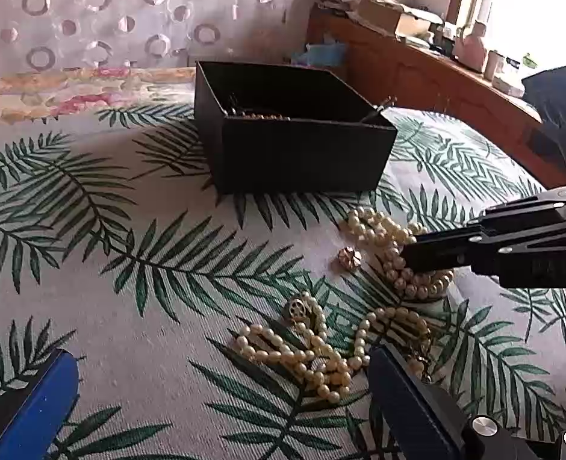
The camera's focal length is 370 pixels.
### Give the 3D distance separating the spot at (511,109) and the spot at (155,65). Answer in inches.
71.8 inches

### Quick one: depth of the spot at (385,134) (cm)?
25.4 centimetres

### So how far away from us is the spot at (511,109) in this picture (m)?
1.177 metres

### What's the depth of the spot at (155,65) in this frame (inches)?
74.6 inches

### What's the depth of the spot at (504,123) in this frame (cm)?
121.9 centimetres

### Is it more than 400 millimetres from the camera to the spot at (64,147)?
No

